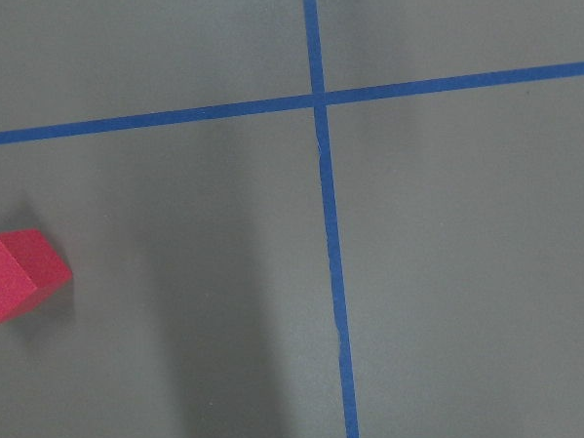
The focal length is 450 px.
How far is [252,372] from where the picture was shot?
0.370 metres

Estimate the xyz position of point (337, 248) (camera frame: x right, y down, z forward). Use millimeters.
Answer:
(37, 23, 361)

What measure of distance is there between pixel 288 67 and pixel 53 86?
0.192 meters

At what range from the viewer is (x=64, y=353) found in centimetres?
37.7

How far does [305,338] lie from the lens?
0.367 metres

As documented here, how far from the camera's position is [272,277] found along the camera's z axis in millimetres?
365

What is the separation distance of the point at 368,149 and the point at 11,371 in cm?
35.1

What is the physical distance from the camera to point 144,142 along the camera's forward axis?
364mm

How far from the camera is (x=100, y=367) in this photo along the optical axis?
376mm

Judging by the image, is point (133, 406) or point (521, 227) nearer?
point (521, 227)

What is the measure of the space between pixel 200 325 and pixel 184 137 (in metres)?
0.154

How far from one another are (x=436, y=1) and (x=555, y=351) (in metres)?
0.291

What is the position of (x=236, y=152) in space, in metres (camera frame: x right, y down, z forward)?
(-0.045, -0.053, 0.361)

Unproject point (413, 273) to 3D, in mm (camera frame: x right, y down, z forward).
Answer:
(97, 44, 360)

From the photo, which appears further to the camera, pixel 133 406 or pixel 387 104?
pixel 133 406

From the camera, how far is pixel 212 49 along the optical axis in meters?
0.357

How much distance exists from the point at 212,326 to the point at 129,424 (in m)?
0.111

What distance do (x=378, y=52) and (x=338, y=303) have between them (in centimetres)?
20.2

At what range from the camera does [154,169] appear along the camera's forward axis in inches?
14.35

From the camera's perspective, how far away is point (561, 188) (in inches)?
13.79
